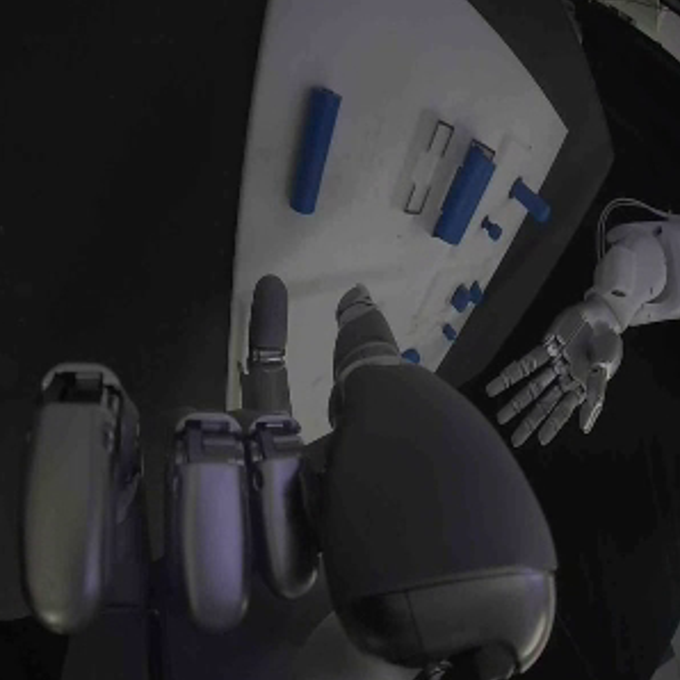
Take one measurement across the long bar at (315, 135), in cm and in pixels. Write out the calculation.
True span ~ 4.9 cm
Edge pixels: (298, 210), (326, 90)
Span in pixels = sqrt((326 - 298)**2 + (210 - 90)**2) = 123 px
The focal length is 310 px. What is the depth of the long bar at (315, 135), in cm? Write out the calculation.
Distance = focal length * true span / span in pixels = 310 * 4.9 / 123 = 12.3 cm
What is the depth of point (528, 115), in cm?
20.5
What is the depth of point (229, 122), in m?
0.11
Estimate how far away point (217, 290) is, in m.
0.17
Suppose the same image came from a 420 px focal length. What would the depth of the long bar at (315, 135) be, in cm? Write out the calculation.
Distance = focal length * true span / span in pixels = 420 * 4.9 / 123 = 16.7 cm
